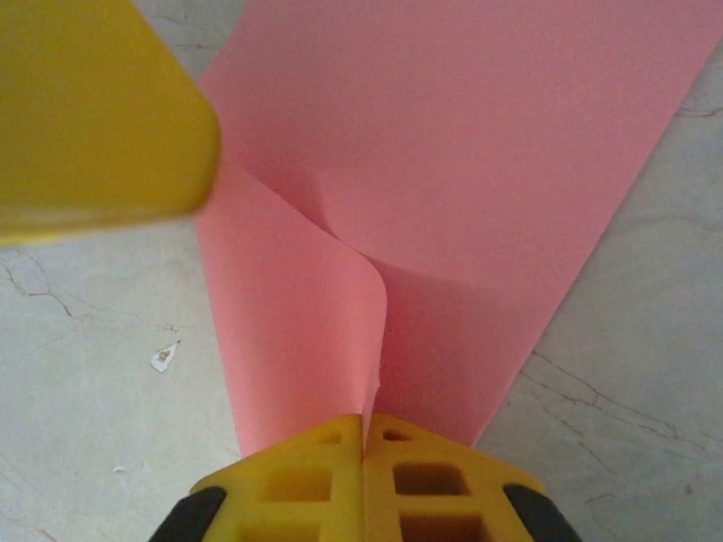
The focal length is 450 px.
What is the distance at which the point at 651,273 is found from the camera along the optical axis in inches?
3.05

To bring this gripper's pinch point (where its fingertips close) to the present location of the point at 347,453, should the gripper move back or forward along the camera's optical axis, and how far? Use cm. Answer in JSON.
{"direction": "back", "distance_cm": 2.0}

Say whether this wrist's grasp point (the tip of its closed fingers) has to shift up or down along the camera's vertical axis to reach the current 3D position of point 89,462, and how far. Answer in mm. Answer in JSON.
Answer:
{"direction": "down", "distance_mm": 19}

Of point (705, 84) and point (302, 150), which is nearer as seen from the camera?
point (705, 84)

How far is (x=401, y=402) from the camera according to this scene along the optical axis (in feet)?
0.300

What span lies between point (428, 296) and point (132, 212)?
0.057 m

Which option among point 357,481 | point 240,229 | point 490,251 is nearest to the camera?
point 357,481

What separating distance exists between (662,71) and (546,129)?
2.1cm

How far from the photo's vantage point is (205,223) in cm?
11.2

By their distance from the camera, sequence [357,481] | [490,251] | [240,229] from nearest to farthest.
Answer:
[357,481] → [490,251] → [240,229]

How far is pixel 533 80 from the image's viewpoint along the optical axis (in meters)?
0.084

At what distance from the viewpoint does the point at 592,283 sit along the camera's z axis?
0.081 metres

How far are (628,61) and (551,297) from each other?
45 mm

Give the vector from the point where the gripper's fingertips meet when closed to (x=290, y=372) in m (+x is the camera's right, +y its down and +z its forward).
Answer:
(-0.016, -0.012, 0.009)

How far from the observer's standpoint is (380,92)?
96mm

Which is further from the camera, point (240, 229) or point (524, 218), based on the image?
point (240, 229)

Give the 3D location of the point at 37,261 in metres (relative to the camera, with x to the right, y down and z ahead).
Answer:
(-0.099, -0.004, 0.136)

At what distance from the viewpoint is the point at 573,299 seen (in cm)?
8.2

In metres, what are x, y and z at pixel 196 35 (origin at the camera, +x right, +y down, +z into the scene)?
(-0.042, -0.063, 0.116)

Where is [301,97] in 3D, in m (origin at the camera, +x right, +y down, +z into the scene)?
(-0.013, -0.041, 0.103)

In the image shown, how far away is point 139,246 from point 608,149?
0.114 m

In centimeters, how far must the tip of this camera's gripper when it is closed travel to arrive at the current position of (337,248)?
4.1

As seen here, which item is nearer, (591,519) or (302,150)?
(591,519)

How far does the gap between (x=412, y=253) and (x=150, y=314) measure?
0.074 m

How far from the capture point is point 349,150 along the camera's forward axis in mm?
98

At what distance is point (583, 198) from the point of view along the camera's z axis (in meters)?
0.081

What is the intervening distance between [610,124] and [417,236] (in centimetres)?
4.1
